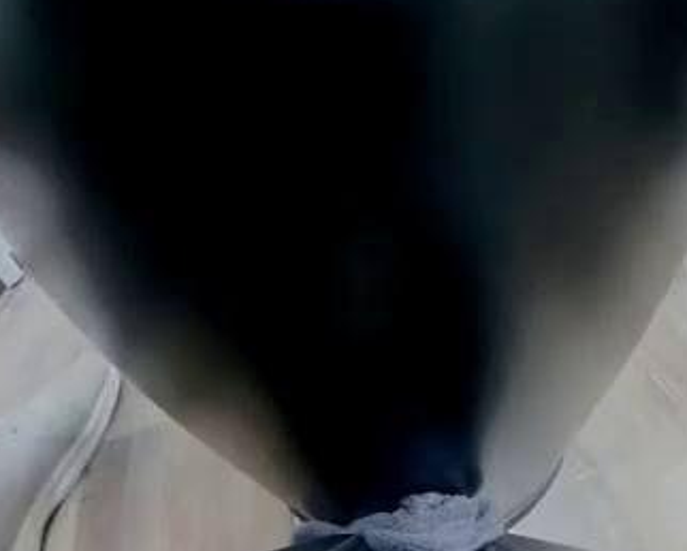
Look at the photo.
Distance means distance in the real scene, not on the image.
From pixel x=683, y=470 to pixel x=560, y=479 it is 3.6 inches.
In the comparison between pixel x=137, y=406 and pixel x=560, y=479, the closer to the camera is pixel x=560, y=479.
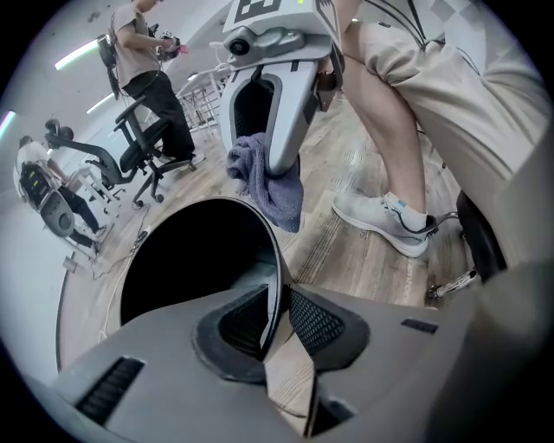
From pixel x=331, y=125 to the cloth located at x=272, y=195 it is 48.5 inches.
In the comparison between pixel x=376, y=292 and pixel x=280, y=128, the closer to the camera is pixel x=280, y=128.
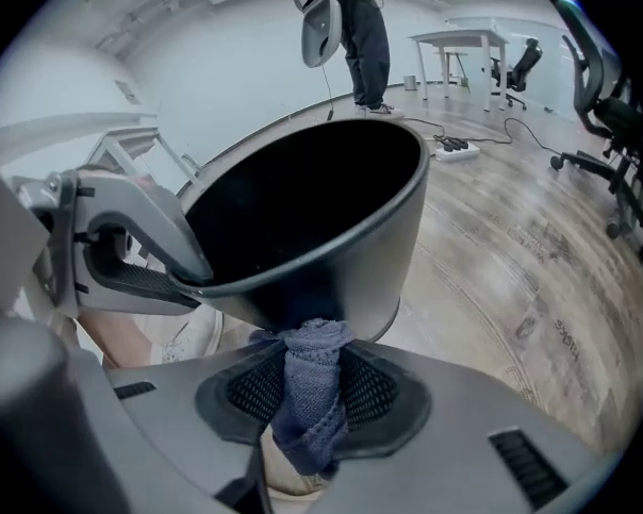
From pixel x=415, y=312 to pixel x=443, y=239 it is 6.9 inches.
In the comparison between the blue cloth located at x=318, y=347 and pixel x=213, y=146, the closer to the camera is the blue cloth located at x=318, y=347.
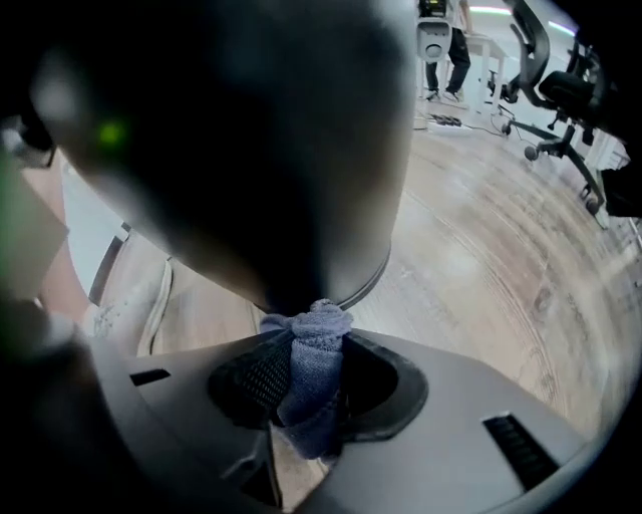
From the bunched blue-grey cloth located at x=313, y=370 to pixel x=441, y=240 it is 8.1 inches.
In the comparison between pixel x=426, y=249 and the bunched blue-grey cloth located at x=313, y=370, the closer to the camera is the bunched blue-grey cloth located at x=313, y=370.
